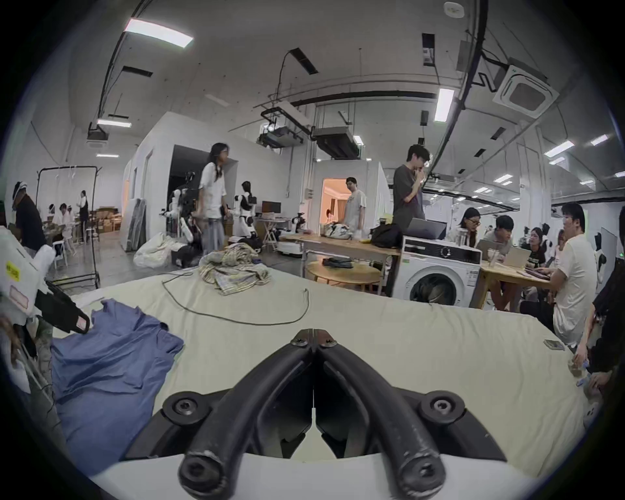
1. does the surface at x=330, y=186 sit closer to the lens than the surface at x=418, y=324 does
(Y/N)
N.
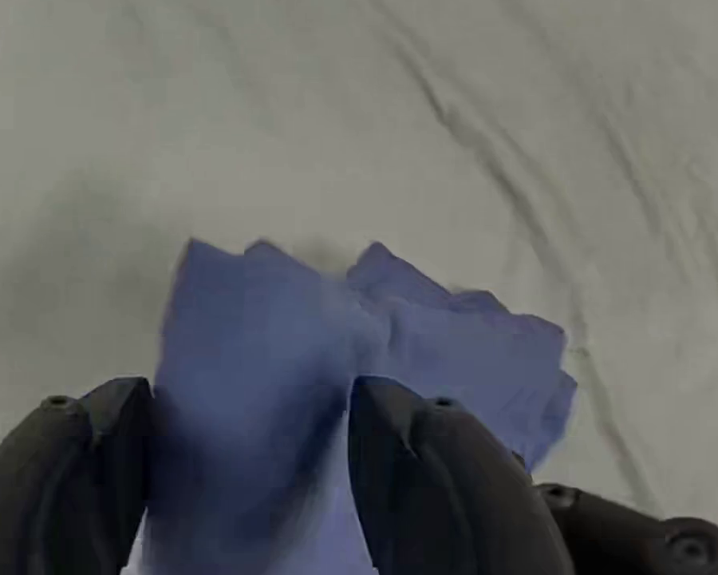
2. does the surface at x=135, y=74 sit closer to the lens than the surface at x=591, y=147 does
(Y/N)
Y.
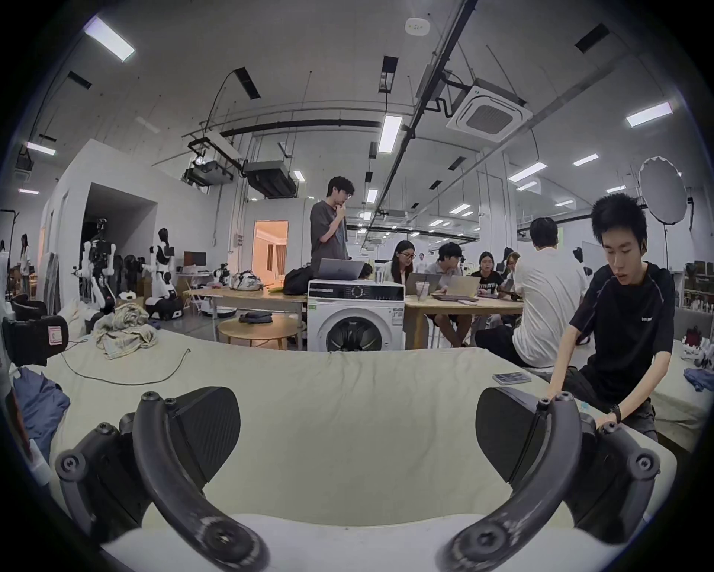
3. does the surface at x=181, y=240 sit closer to the lens than the surface at x=414, y=289 does
(Y/N)
N.
